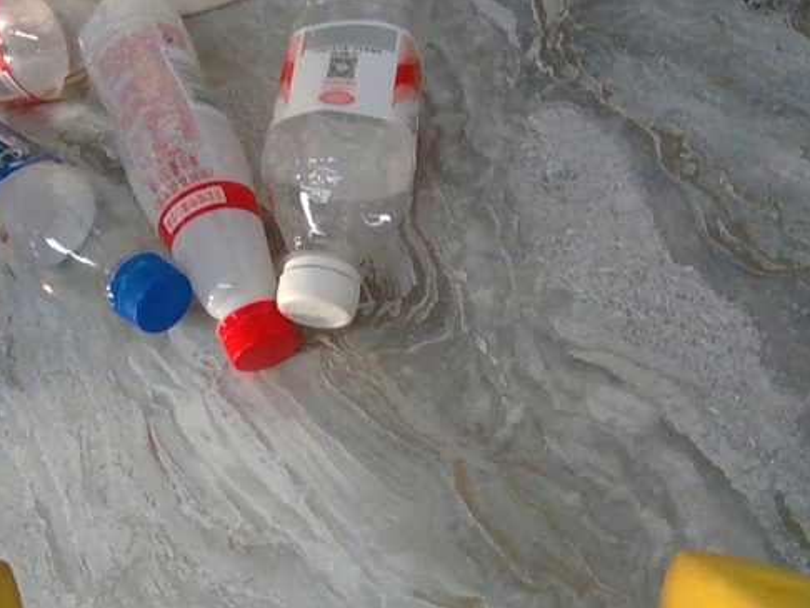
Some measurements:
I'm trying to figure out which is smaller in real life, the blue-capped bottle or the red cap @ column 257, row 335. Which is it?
The red cap
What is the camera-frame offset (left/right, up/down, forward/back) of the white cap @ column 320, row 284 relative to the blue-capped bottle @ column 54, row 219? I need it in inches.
Right: 4.6 inches, down: 1.3 inches and back: 1.4 inches
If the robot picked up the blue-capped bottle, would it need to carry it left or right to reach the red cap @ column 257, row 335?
Right
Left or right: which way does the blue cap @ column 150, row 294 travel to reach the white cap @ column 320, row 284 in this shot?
Right
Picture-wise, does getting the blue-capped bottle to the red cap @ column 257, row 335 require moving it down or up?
Down
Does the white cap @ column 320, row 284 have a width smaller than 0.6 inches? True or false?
False
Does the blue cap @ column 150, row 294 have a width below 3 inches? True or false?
True
